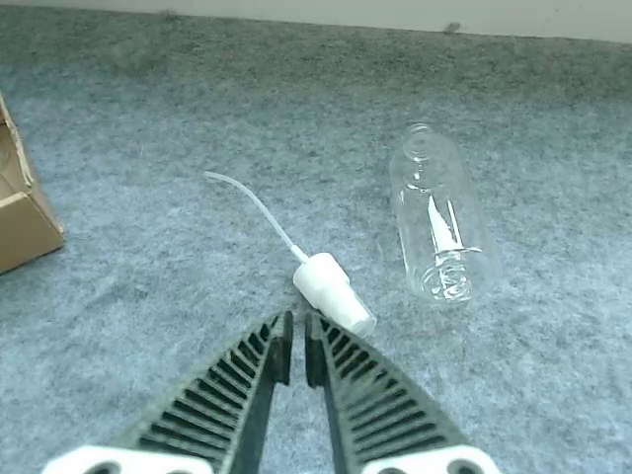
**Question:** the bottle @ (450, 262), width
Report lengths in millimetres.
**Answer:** roughly 48 millimetres

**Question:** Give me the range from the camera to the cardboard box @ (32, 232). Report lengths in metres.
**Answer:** roughly 0.229 metres

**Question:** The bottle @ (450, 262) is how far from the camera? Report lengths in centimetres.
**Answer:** roughly 23.3 centimetres

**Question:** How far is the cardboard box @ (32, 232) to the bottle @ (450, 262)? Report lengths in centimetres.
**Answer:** roughly 21.7 centimetres

